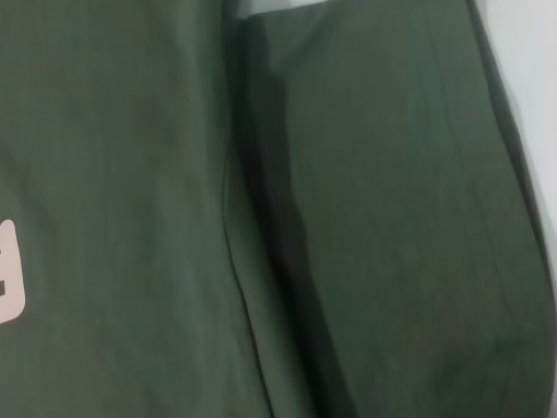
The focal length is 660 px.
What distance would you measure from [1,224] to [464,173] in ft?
0.718

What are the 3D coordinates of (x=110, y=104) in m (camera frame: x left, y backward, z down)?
(0.072, -0.286, -0.045)

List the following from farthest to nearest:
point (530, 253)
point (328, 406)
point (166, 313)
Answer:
point (166, 313) → point (328, 406) → point (530, 253)

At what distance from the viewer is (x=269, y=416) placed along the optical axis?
0.752ft

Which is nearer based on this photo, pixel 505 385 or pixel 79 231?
pixel 505 385

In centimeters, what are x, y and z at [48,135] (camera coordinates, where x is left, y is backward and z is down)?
(10.5, -30.5, -3.4)

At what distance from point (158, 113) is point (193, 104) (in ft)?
0.065

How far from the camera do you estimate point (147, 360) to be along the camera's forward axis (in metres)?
0.262

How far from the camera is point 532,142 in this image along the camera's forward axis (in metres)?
0.197

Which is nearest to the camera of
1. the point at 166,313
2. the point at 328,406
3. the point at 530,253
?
the point at 530,253

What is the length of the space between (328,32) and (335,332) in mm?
104

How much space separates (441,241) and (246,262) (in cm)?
6.9

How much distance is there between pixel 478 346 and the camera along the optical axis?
0.199 meters

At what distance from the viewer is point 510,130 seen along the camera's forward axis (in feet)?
0.656

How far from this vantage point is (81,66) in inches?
11.74

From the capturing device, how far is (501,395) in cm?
19.5

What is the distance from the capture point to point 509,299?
19.5 centimetres

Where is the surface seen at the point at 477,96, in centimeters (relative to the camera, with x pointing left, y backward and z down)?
(-6.1, -20.4, -3.4)

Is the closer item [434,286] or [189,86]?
[434,286]

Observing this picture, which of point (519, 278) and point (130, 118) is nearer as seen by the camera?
point (519, 278)

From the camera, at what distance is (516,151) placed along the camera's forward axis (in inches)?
7.84

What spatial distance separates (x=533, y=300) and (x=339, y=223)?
0.216 ft

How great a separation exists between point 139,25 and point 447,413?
195mm
